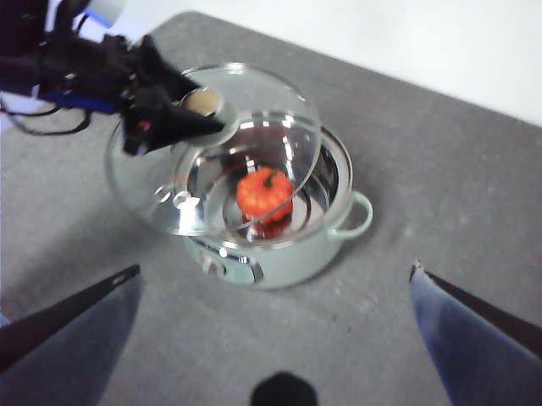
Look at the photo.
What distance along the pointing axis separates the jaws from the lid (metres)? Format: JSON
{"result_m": 0.359}
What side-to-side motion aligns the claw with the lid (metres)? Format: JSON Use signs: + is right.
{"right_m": -0.127}
